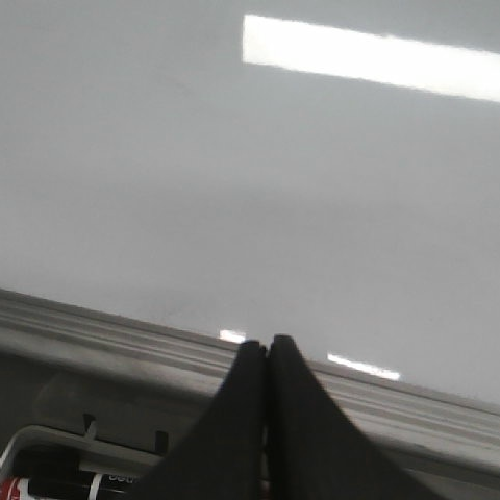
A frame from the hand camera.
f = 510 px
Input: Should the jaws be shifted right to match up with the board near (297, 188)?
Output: yes
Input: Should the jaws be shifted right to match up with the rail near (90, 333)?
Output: no
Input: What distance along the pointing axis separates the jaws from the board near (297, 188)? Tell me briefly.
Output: I'd say 80 mm.
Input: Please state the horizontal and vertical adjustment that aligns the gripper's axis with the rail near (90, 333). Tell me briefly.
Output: Shift 62 mm left and 23 mm down.
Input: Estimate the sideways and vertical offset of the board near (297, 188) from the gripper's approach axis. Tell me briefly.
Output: Move the gripper 10 mm right and 24 mm up.
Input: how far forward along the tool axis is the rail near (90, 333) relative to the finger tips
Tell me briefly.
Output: About 58 mm, forward only.
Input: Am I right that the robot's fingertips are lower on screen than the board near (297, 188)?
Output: Yes.
